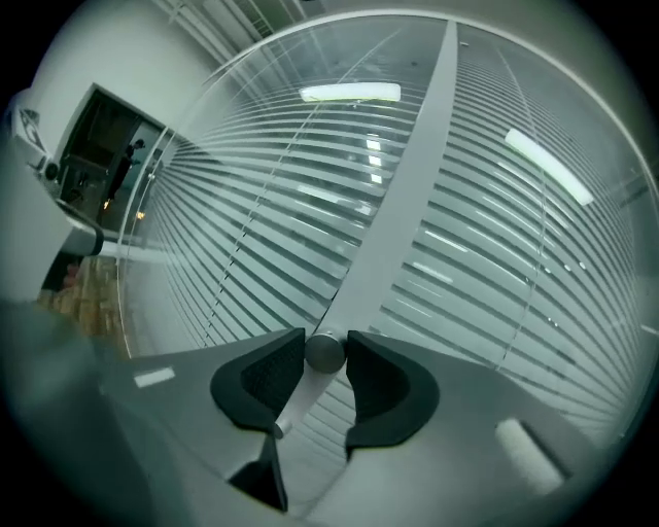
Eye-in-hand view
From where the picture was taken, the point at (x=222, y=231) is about 217 millimeters away.
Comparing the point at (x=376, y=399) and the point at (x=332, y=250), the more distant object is the point at (x=332, y=250).
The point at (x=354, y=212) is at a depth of 151 millimeters.
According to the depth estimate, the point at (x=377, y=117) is 153 millimeters from the camera.
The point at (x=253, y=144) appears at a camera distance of 228 millimeters.
